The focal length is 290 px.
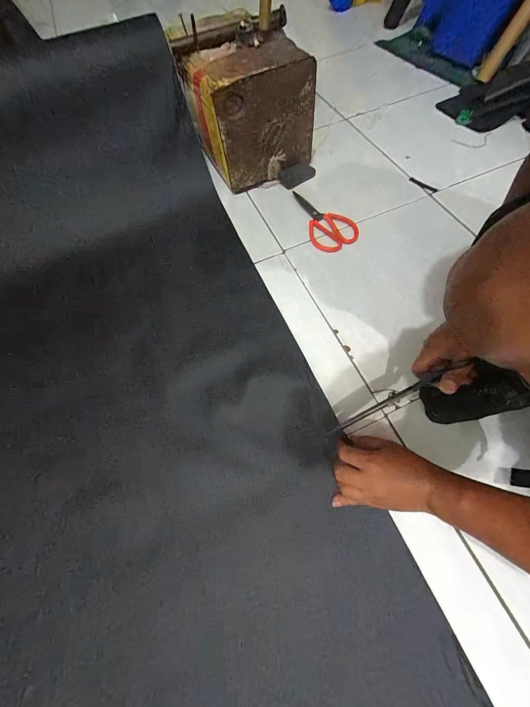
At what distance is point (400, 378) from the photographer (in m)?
0.502

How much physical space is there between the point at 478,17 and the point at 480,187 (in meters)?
0.690

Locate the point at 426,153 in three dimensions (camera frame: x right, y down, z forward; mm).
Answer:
(447, -556, 734)

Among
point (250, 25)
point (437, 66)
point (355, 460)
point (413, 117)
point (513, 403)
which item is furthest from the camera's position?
point (437, 66)

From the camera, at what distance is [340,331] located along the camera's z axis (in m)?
0.548

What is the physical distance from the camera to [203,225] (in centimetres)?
62.7

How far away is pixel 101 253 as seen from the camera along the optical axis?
2.023 feet

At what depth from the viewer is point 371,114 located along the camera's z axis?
0.821 meters

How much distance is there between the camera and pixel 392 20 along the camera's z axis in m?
0.976

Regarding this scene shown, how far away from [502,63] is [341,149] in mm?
559

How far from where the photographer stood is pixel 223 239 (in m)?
0.631

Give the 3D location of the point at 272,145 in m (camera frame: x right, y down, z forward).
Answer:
(0.021, -0.511, 0.654)

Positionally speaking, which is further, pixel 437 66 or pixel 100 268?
pixel 437 66

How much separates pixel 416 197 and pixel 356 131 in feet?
1.021

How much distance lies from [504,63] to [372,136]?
44.8cm

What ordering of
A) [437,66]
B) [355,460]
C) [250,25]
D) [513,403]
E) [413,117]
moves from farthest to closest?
[437,66] → [413,117] → [250,25] → [513,403] → [355,460]

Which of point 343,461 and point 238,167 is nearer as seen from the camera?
point 343,461

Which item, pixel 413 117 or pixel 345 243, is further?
pixel 413 117

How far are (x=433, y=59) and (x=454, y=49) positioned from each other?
6.4 centimetres

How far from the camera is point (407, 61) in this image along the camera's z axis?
2.987ft

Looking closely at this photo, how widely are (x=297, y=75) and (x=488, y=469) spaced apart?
81.1 centimetres

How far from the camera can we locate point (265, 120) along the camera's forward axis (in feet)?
1.959

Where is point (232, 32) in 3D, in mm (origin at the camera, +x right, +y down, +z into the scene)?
(-72, -735, 589)
